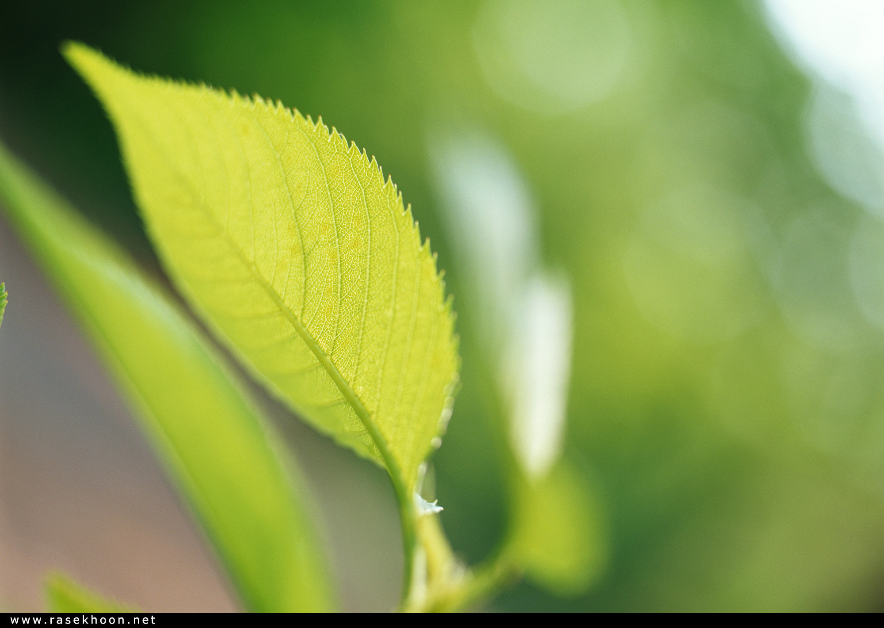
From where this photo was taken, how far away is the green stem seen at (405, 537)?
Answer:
The green stem seen at (405, 537) lies at roughly 101 millimeters from the camera.
